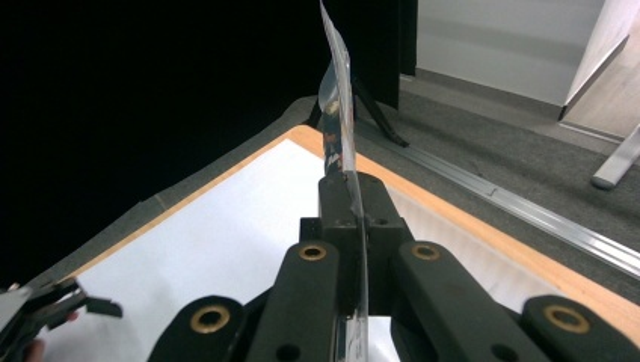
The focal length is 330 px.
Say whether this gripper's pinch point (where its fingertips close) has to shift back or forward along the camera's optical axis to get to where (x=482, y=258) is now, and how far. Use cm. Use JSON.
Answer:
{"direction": "forward", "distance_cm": 22.0}

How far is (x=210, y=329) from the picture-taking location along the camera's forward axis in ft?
0.175

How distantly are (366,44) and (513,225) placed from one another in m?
0.940

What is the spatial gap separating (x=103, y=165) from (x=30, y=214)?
0.947ft

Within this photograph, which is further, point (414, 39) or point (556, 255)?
point (414, 39)

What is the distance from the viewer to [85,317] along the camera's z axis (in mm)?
447

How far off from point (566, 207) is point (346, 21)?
1139mm

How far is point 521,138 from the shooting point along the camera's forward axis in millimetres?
1473

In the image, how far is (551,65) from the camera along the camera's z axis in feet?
4.595

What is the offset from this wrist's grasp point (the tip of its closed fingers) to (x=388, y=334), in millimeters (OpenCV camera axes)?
(68, 165, 251)

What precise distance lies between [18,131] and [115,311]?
1010 mm

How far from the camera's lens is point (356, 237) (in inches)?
3.13

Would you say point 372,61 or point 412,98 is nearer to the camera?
point 372,61

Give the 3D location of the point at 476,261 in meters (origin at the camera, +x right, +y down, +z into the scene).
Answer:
(0.164, 0.085, 0.341)

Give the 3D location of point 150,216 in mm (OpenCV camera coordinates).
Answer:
(-757, 161, 1463)

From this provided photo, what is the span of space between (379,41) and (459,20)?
534 mm

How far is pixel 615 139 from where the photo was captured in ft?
4.489

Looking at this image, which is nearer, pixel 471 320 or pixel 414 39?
pixel 471 320

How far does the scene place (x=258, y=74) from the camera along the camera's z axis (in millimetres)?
1493

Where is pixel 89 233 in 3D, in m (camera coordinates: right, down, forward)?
(-0.956, 0.219, 1.356)

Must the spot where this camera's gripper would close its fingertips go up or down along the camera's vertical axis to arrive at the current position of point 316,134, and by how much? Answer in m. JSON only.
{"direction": "up", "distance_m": 0.099}

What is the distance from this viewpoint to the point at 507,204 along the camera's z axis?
49.14 inches

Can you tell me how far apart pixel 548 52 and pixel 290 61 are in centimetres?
112.4

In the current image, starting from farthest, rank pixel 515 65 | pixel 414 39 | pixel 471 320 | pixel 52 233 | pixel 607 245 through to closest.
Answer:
pixel 414 39
pixel 515 65
pixel 52 233
pixel 607 245
pixel 471 320

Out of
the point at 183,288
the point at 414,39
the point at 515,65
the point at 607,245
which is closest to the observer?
the point at 183,288

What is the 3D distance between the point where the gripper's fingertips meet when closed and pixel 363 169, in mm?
470

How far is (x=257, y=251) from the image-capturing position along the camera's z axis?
0.475 metres
